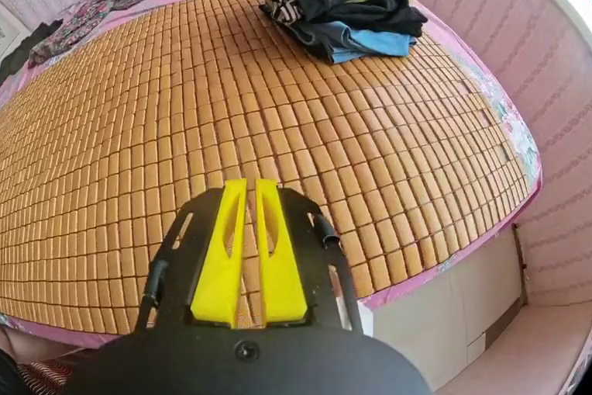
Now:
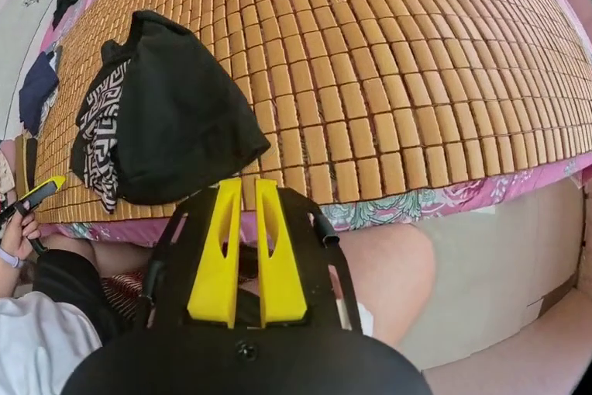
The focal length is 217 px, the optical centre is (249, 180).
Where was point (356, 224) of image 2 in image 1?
hidden
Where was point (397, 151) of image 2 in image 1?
hidden
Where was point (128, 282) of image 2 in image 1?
[44, 369]
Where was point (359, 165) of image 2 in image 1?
hidden
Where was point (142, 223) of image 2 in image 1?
[45, 327]
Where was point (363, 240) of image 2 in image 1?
hidden
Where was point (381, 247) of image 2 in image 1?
hidden
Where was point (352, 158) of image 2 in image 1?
hidden
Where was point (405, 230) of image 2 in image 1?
hidden
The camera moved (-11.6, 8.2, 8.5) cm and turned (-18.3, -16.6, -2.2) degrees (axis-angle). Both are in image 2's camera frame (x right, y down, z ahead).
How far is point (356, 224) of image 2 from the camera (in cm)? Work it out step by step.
In image 1: hidden, so can't triangulate
Depth ~ 20.5 cm
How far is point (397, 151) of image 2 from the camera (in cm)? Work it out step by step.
In image 1: hidden, so can't triangulate
Depth ~ 17.1 cm
